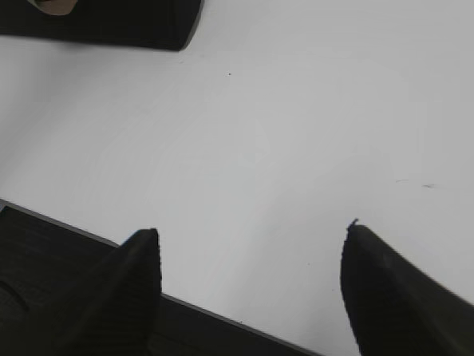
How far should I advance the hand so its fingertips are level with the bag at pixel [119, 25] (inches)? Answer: 12.4
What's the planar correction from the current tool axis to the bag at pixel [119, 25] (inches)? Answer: 4.9 to the left; 1.9 up
